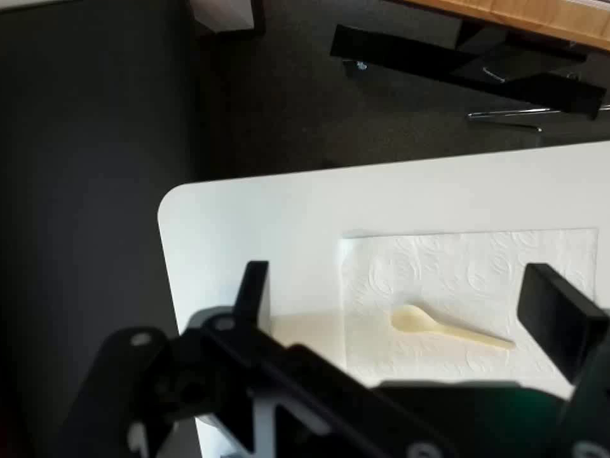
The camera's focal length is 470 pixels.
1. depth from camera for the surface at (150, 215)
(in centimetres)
About 88.0 cm.
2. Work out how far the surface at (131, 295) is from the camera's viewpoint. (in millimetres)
Around 925 mm.
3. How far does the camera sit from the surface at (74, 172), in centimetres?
About 88.3 cm from the camera.
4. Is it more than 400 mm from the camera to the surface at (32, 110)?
yes
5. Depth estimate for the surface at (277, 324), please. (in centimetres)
About 57.3 cm.
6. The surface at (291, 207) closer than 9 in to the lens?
no
